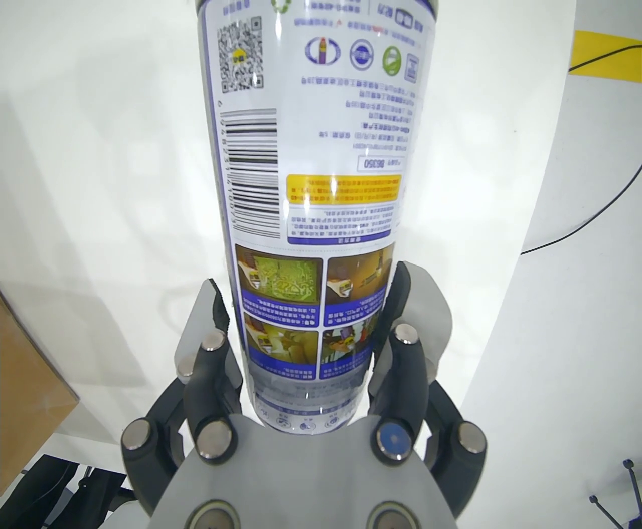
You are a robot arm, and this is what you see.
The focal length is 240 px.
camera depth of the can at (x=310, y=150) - 5.7 centimeters.
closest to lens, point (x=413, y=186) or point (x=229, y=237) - Point (x=229, y=237).
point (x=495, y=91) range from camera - 10.1 centimeters.
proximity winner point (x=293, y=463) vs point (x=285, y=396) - Point (x=293, y=463).
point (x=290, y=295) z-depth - 7.2 centimeters.
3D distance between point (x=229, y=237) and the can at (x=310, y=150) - 3.6 centimeters.
